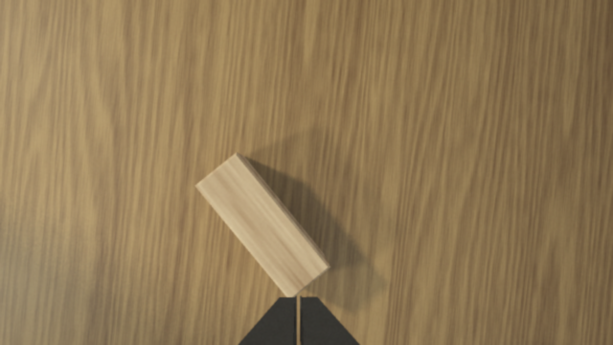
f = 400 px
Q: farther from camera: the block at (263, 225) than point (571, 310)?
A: No.
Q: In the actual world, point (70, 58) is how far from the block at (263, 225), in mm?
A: They're about 170 mm apart.
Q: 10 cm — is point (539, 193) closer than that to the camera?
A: No.
